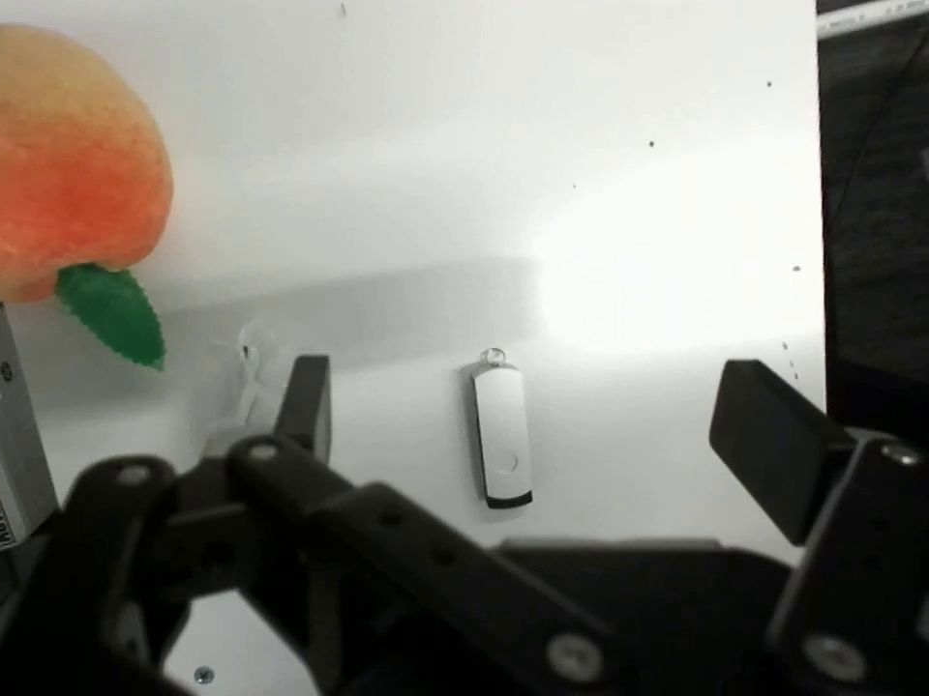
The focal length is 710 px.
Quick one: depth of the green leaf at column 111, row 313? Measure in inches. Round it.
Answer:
9 in
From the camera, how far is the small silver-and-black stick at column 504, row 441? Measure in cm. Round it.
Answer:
27 cm
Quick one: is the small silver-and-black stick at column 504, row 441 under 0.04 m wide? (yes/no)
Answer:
yes
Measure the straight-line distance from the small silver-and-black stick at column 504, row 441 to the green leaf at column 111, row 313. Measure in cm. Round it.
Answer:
14 cm
